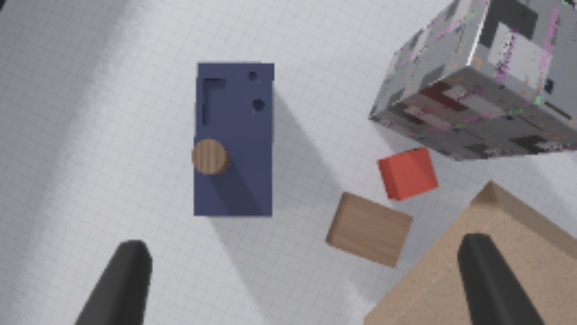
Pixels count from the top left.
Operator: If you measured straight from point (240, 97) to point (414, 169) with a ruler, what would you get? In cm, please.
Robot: About 15.7 cm
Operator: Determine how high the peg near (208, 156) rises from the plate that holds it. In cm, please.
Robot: About 5.2 cm
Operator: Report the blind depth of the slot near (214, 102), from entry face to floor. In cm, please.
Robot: About 0.4 cm
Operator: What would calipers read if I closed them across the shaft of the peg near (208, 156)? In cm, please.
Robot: About 2.1 cm
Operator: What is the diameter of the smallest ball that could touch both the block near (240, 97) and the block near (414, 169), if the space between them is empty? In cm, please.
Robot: About 9.7 cm
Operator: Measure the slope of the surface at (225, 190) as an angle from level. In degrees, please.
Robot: About 0 deg
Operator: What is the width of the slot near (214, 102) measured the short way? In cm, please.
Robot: About 1.6 cm
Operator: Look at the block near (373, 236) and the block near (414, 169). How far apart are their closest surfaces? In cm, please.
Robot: About 0.9 cm
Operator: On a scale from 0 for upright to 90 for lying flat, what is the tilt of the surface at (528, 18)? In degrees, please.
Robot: About 90 deg
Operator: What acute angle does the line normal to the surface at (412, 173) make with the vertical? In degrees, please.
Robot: About 0 deg
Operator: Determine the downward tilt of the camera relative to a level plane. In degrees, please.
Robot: About 85 deg
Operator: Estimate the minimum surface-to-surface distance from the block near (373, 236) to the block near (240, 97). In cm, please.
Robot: About 5.6 cm
